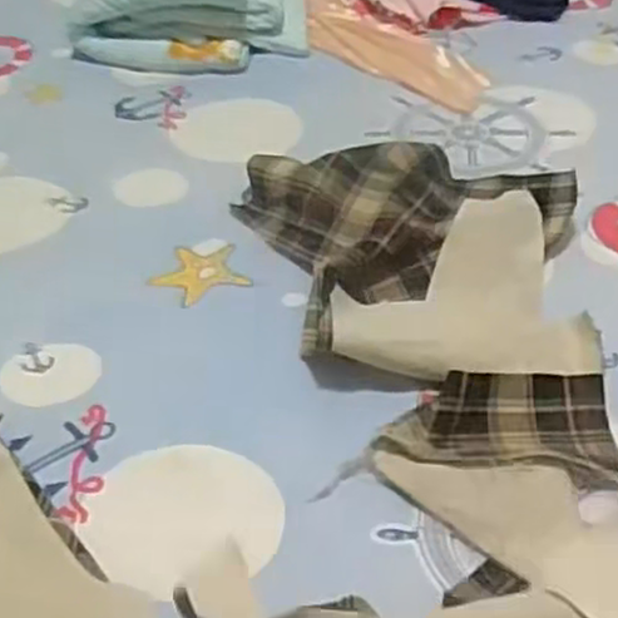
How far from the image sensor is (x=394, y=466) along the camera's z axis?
2.382 ft

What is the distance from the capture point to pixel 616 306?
86.4 centimetres

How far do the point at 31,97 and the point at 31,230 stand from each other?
29.6 cm

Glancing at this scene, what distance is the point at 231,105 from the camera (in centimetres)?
116.8

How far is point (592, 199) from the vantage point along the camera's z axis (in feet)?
3.311

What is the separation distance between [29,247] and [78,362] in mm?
181

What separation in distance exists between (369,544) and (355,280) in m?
0.275

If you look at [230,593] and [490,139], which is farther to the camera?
[490,139]

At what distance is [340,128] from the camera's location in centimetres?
114.0

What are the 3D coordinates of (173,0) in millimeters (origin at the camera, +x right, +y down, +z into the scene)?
(-182, -413, 1233)

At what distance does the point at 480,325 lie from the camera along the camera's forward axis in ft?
2.683

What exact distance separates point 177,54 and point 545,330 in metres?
0.682

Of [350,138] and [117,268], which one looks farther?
[350,138]

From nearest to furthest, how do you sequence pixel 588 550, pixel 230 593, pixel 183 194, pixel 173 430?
pixel 230 593 < pixel 588 550 < pixel 173 430 < pixel 183 194

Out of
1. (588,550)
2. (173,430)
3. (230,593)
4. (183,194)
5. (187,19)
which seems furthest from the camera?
(187,19)

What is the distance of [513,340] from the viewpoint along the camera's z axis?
806mm

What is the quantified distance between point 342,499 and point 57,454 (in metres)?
0.240

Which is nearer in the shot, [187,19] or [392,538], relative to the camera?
[392,538]

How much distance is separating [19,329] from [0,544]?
0.247 meters

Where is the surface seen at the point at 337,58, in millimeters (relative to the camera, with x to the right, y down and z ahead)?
(39, -341, 1246)

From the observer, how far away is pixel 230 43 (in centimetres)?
125.5

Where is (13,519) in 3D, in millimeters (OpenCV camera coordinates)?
(-222, 158, 679)

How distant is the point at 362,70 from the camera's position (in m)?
1.229
